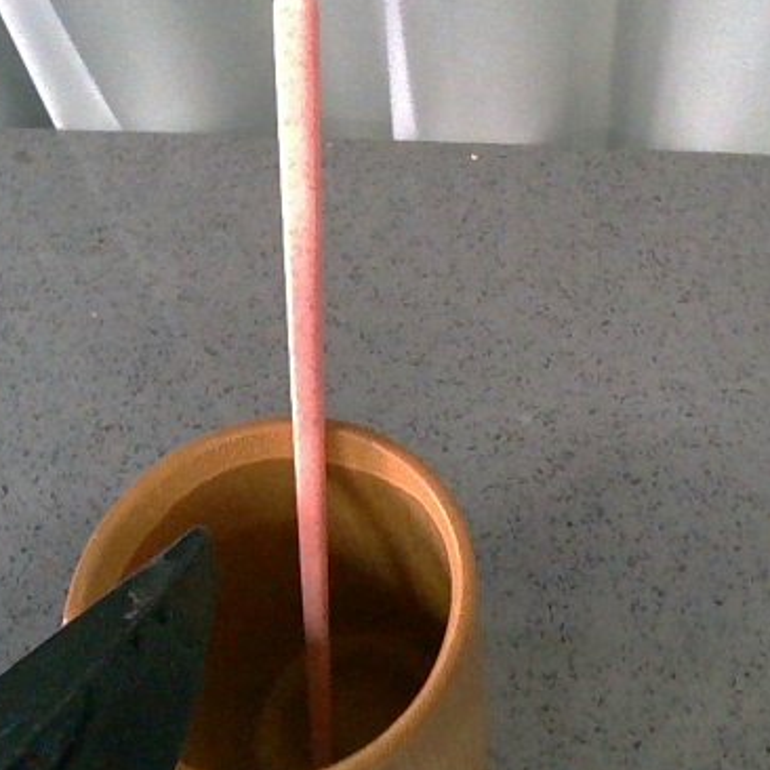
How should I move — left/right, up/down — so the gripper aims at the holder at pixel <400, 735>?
Left by 2.1 centimetres, then down by 6.0 centimetres.

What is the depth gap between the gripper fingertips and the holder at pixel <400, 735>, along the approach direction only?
About 1.8 centimetres.

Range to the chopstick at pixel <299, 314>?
About 16.5 centimetres.

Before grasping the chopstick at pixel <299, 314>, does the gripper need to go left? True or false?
True.

